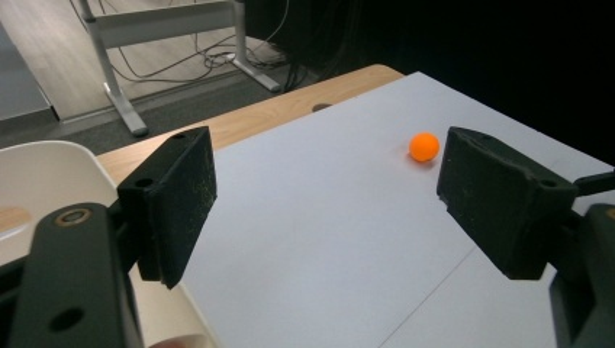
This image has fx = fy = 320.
> Would the smooth orange ball seen at column 424, row 148 go between two walls 3 inches apart? Write 1 for yes and 0 for no.
1
> Report the depth value at the smooth orange ball seen at column 424, row 148. A rough figure will do. Say it as you would aloud.
Seventeen inches
